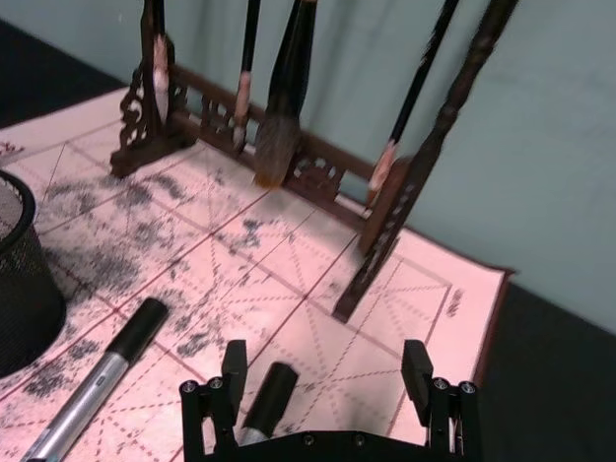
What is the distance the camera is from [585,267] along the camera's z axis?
0.356m

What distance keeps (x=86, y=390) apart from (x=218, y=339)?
85mm

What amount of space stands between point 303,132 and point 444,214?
7.29 inches

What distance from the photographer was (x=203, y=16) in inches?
16.19

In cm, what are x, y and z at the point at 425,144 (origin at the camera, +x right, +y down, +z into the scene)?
(7.4, -5.5, 24.6)

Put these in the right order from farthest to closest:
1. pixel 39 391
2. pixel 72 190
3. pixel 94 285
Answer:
pixel 72 190, pixel 94 285, pixel 39 391

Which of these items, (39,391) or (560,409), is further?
(560,409)

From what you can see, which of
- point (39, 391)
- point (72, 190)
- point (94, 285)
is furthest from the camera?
point (72, 190)

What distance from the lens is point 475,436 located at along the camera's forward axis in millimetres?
117

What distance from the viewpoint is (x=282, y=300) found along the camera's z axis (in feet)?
1.010

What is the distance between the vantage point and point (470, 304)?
1.133ft

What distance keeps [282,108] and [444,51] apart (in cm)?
15.8

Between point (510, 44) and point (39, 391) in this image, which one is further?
point (510, 44)

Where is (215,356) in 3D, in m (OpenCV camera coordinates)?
(-0.063, 0.086, 0.265)

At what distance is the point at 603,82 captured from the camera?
0.922ft

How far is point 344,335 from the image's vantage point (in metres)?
0.298

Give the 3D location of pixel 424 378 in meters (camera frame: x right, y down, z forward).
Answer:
(0.043, 0.054, 0.142)

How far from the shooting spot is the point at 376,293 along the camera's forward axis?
33.5 centimetres

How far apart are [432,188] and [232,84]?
0.827 ft

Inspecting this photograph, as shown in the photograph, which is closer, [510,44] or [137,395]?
[137,395]

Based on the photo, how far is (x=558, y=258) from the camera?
14.31 inches

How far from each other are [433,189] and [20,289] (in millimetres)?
342

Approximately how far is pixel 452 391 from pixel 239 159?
0.261 meters
